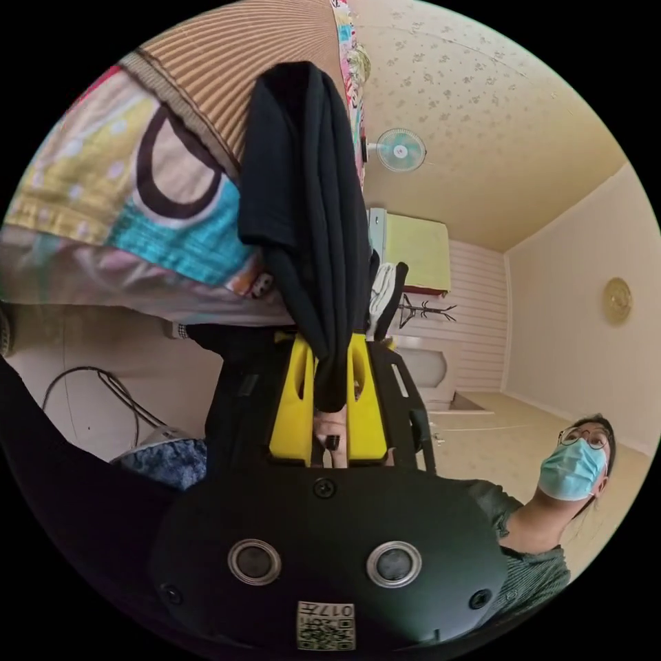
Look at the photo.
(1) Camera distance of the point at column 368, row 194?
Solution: Looks like 201.4 centimeters.
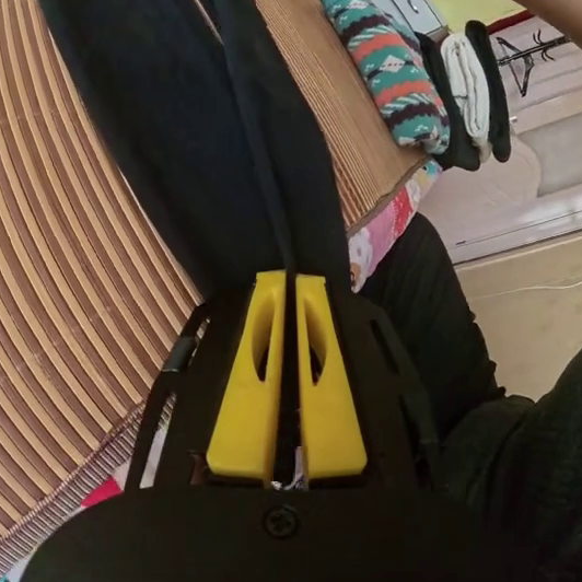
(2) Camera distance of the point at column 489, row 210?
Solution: Looks like 234.4 centimeters.
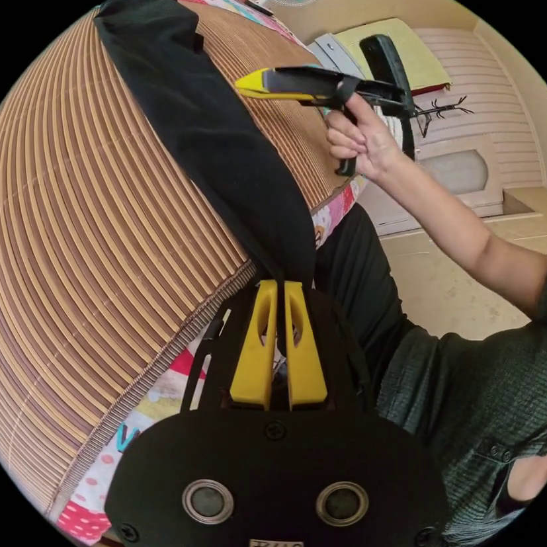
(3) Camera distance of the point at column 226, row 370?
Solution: Looks like 6.7 centimeters.
